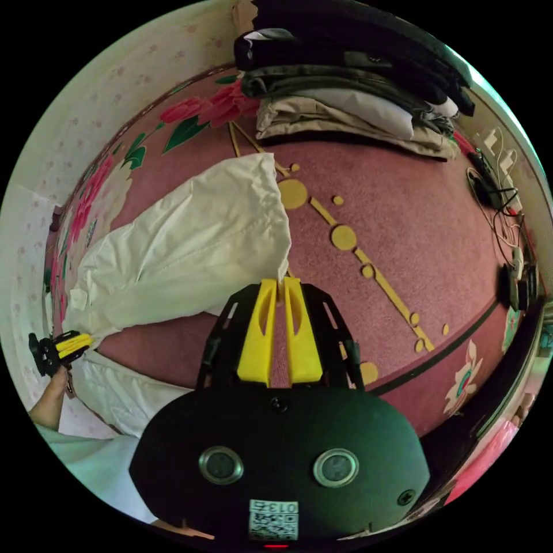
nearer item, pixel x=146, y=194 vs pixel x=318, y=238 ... pixel x=318, y=238
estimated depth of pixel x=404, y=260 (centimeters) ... 19
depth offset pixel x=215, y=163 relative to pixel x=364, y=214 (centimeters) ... 6
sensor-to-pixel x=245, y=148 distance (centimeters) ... 26
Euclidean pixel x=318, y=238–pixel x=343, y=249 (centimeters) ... 4
